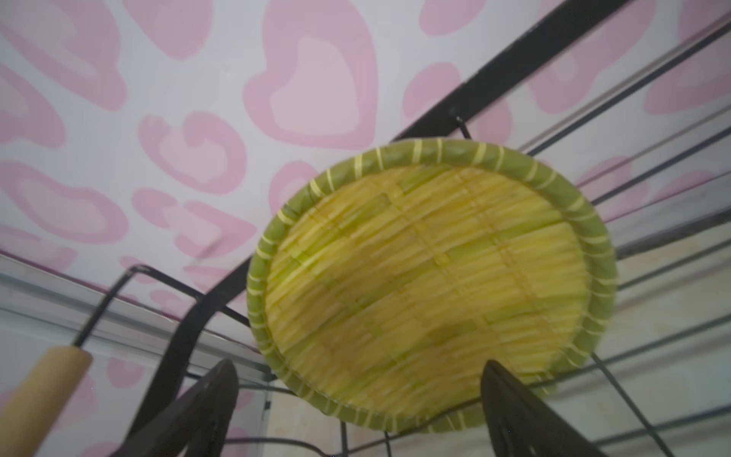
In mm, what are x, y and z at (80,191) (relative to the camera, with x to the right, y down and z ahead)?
(-182, -23, 169)

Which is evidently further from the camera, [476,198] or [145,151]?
[145,151]

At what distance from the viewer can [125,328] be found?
0.834 feet

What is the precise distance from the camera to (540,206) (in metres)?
0.10

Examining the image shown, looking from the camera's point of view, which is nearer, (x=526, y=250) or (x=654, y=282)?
(x=526, y=250)

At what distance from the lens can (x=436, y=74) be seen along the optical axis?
127 mm

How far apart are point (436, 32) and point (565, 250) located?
0.348 feet

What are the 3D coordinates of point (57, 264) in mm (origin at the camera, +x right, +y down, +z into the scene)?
(-255, 29, 218)

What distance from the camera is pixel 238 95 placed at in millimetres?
132

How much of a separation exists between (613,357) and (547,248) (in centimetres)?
8.1

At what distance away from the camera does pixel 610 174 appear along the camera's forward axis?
165mm

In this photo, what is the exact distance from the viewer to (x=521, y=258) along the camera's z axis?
11.2 centimetres

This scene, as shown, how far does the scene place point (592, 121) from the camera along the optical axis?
0.14 metres

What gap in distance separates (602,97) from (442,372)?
0.538ft

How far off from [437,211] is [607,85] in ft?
0.38

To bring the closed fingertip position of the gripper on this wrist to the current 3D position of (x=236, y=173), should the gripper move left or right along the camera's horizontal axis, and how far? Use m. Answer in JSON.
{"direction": "left", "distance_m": 0.075}

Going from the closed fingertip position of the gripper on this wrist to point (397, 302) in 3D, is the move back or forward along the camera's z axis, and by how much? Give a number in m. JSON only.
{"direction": "forward", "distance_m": 0.036}

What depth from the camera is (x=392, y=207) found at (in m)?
0.11

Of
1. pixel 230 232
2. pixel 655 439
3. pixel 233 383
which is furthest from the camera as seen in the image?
pixel 230 232

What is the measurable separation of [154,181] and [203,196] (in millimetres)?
29

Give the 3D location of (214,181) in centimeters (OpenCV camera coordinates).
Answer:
(-9.1, -2.9, 16.6)

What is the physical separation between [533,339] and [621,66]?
0.439 feet

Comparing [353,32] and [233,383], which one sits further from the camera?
[353,32]

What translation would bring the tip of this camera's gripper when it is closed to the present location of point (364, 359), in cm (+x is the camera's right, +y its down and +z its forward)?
(0.6, 1.9, 5.2)

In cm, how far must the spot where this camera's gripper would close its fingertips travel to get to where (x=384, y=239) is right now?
5.2

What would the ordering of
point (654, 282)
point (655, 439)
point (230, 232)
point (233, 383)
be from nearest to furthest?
1. point (233, 383)
2. point (655, 439)
3. point (654, 282)
4. point (230, 232)

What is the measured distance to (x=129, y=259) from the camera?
0.22 metres
